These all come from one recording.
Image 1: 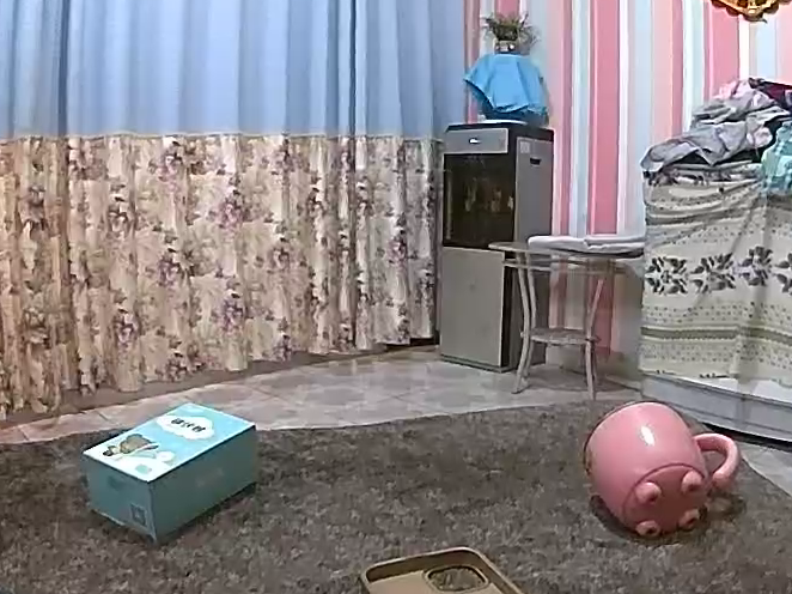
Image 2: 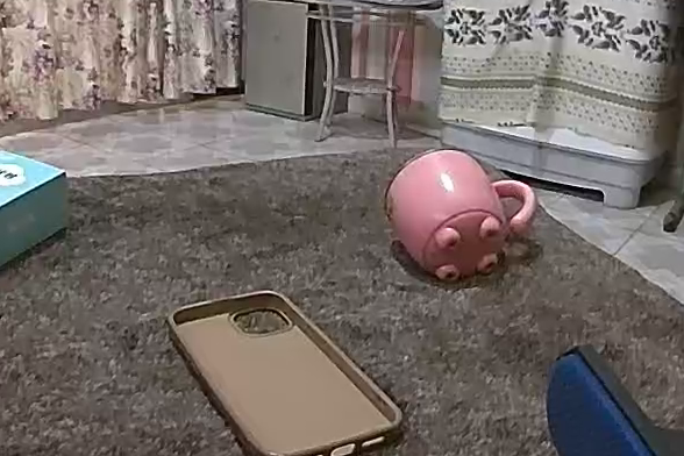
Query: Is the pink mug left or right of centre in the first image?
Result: Right.
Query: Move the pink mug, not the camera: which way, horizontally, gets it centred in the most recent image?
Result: Left.
